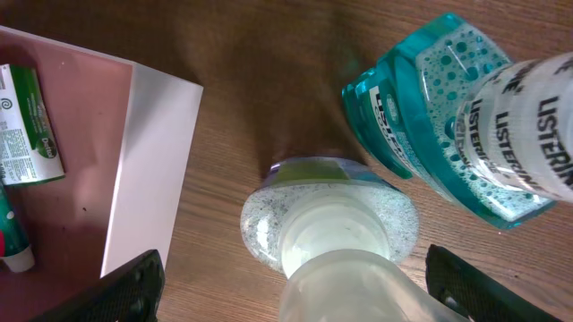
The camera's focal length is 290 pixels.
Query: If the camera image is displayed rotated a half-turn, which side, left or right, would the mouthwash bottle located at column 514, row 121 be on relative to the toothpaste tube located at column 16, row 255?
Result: left
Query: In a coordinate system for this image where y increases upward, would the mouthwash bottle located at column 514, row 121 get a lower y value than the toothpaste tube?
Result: no
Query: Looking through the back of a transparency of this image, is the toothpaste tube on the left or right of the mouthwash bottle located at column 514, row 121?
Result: right
